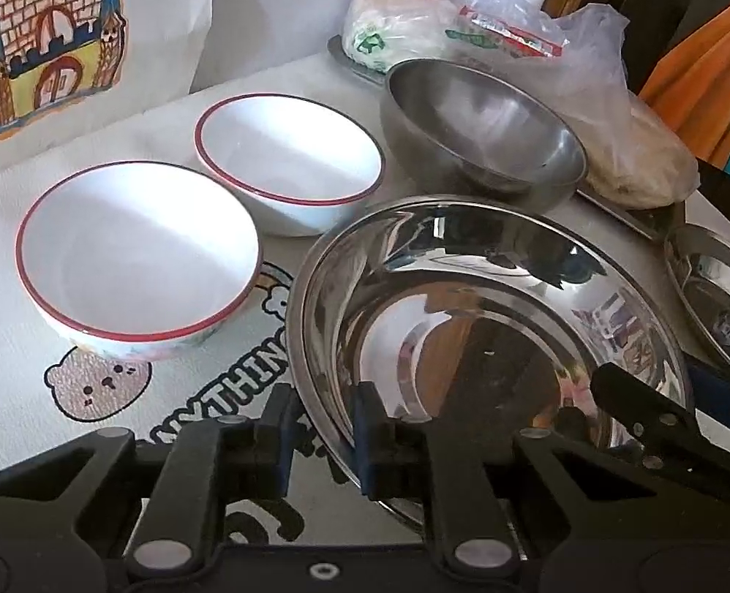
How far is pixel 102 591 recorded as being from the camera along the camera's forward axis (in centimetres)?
5.0

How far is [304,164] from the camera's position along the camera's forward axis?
0.881 ft

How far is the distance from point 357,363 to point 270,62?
0.869 feet

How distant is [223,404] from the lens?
191 mm

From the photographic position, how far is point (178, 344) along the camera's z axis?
167 mm

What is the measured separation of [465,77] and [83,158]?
9.16 inches

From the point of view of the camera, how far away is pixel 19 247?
0.16 meters

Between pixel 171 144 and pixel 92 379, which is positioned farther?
pixel 171 144

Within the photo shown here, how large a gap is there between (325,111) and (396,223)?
0.09 m

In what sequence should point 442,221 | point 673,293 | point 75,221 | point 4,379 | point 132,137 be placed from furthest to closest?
point 673,293 > point 132,137 > point 442,221 > point 75,221 > point 4,379

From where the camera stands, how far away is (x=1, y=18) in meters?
0.18

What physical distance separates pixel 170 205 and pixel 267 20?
202 millimetres

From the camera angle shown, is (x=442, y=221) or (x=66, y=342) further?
(x=442, y=221)

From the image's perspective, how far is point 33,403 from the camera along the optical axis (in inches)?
6.44

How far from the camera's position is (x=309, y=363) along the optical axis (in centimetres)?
16.4

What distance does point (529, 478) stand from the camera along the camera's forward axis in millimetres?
84

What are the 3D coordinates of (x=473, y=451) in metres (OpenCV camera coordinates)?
(0.019, 0.027, 0.091)

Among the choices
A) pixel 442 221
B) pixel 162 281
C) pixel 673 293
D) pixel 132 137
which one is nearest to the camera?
pixel 162 281

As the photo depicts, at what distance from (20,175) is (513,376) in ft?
0.82

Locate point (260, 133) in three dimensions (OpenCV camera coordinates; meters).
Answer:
(-0.052, -0.082, 0.263)

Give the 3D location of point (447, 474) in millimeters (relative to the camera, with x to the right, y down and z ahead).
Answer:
(13, 28, 83)

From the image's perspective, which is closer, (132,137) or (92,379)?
(92,379)

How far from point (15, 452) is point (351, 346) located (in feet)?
0.41
